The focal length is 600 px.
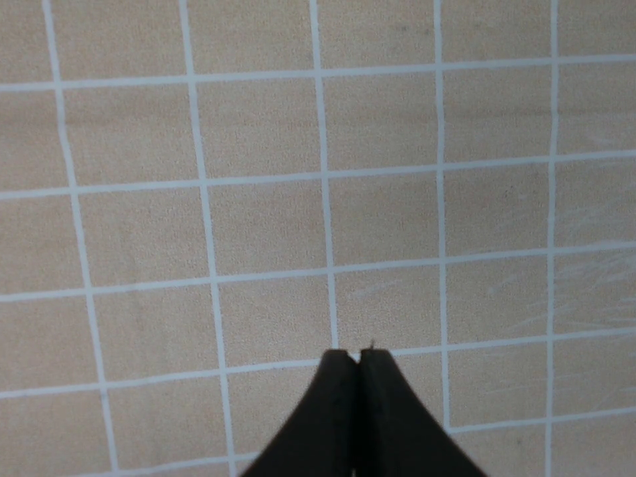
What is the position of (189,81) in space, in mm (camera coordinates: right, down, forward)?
(-47, -58, 223)

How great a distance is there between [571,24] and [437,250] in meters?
0.103

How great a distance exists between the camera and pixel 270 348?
9.67 inches

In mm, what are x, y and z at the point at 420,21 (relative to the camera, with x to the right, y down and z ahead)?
(39, -82, 227)

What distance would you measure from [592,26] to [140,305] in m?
0.209

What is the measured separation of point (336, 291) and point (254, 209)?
0.047 m

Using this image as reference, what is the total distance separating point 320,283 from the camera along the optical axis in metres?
0.243

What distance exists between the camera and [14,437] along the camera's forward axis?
24.2 cm

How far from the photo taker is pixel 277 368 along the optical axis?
248 millimetres

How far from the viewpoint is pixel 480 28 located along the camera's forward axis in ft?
0.754

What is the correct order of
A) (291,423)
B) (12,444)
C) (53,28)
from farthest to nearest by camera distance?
1. (12,444)
2. (53,28)
3. (291,423)

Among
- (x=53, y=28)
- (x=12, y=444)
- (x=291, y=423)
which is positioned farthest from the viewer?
(x=12, y=444)

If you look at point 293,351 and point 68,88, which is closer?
point 68,88

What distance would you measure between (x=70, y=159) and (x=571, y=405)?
0.762ft

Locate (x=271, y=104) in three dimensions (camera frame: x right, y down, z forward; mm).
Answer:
(-17, -51, 227)

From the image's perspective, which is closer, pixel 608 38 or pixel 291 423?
pixel 291 423

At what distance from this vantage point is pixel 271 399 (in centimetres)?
25.0

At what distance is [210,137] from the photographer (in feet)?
0.747

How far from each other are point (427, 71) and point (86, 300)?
6.23 inches

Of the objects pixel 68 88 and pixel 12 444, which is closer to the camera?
pixel 68 88

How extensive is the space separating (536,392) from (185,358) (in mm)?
153

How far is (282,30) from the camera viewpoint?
0.223m

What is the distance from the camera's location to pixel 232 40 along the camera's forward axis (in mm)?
222
